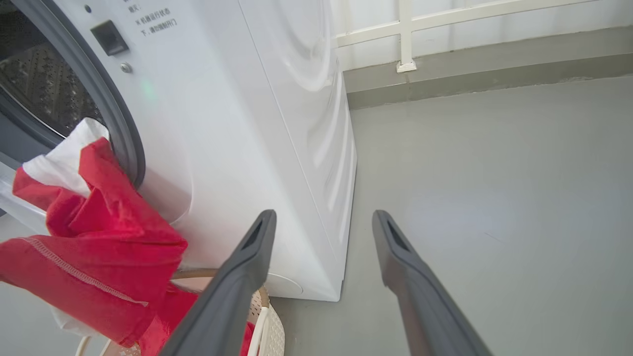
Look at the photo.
At which pixel can you see the white railing, and how far away, in centimetres?
Answer: (406, 34), 90.0cm
Depth to the spot at (514, 68), please. Answer in centimetres. Use a full sentence.
Answer: Looking through the camera, the spot at (514, 68) is about 83.6cm away.
